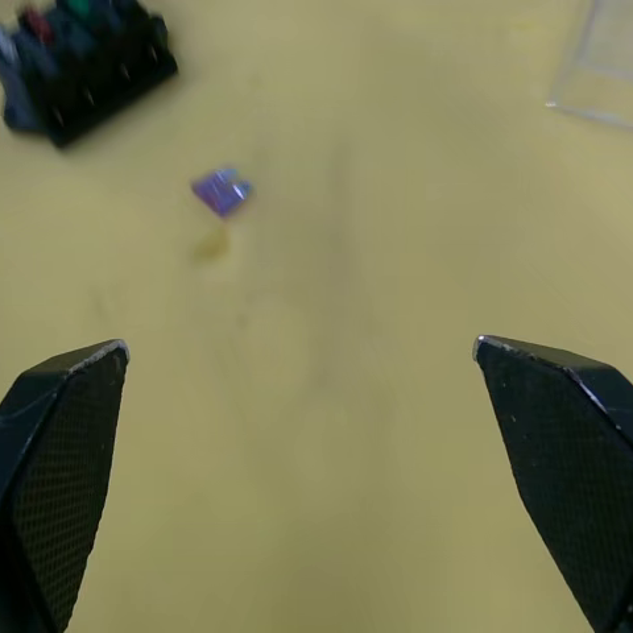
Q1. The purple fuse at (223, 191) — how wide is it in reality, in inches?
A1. 0.6 in

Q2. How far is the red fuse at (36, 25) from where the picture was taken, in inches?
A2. 7.4 in

